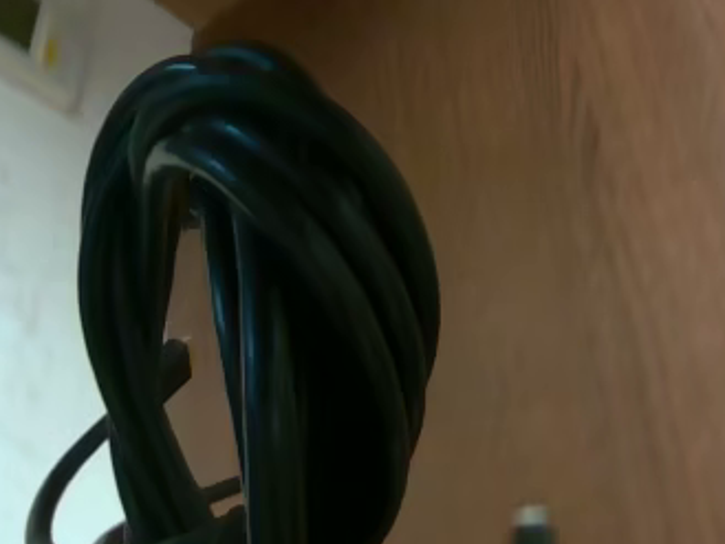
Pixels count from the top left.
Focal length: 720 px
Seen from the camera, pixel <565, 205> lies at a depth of 44.9 centimeters.
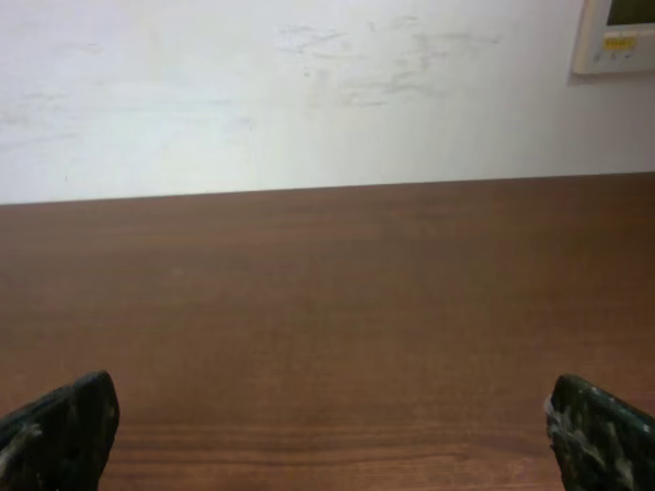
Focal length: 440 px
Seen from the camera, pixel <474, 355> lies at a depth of 33.7 centimeters.
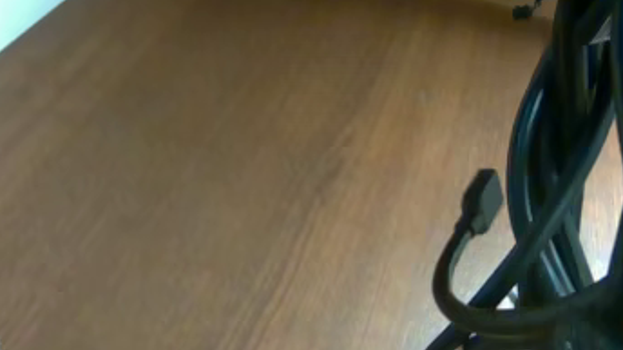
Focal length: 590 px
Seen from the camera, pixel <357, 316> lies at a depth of 50.7 centimeters.
